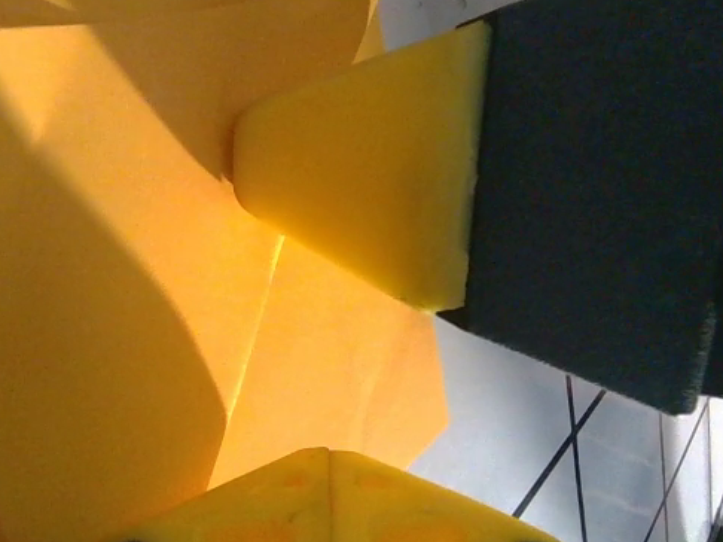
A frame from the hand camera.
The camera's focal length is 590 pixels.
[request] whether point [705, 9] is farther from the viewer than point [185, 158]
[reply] no
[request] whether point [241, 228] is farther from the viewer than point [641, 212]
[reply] yes
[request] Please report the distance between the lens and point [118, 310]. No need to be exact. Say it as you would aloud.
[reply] eight centimetres
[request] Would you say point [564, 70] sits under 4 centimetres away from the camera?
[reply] no
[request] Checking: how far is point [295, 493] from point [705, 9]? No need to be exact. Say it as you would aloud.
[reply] seven centimetres
